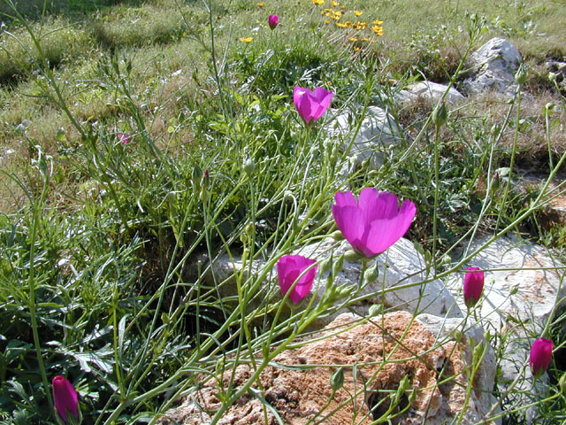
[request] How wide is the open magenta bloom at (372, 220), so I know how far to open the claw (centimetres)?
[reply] About 5.0 centimeters
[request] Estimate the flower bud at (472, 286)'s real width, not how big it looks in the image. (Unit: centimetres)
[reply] About 1.5 centimeters
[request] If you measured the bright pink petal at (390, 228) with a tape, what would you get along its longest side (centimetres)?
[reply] About 4.0 centimeters
